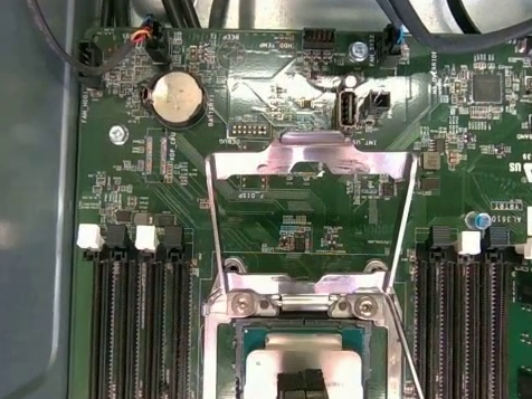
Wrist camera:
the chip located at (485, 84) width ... 1.2 centimetres
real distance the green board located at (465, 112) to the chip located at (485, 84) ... 1.4 centimetres
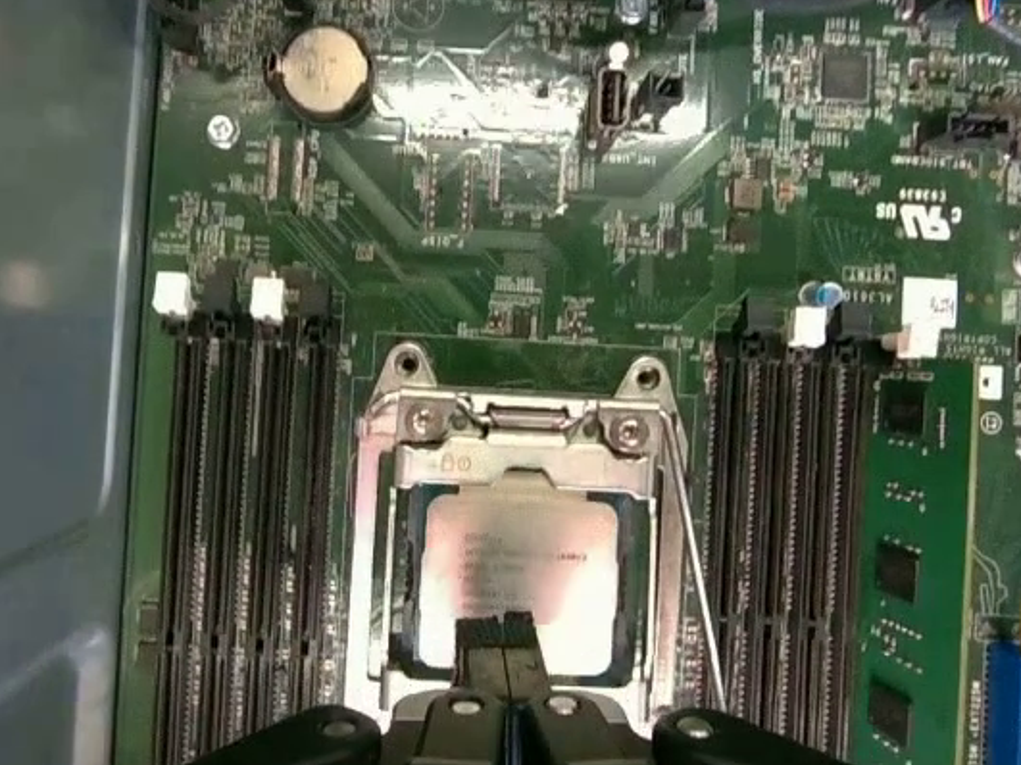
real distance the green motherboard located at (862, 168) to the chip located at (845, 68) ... 2.4 centimetres
